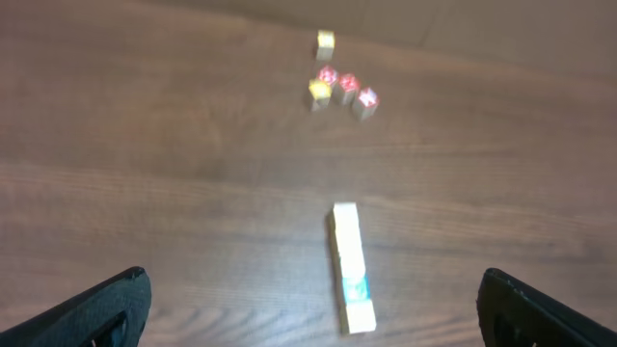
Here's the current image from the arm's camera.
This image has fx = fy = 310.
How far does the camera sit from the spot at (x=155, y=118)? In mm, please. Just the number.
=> 459
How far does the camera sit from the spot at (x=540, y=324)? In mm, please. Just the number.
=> 68
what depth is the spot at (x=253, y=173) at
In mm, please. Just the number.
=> 444
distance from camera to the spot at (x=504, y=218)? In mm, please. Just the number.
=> 489
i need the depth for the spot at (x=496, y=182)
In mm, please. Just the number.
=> 522
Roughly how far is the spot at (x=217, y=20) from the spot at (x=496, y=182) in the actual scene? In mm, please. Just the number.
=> 581
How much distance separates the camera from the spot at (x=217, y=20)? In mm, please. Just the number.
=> 590
